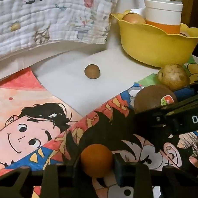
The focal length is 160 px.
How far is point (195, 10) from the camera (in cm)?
32.8
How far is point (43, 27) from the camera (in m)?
0.223
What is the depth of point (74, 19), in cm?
24.6
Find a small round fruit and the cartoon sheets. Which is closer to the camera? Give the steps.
Small round fruit: pixel (96, 160), depth ≈ 14.3 cm
Cartoon sheets: pixel (13, 128), depth ≈ 20.4 cm
Comparison: 14.3 < 20.4
Answer: small round fruit
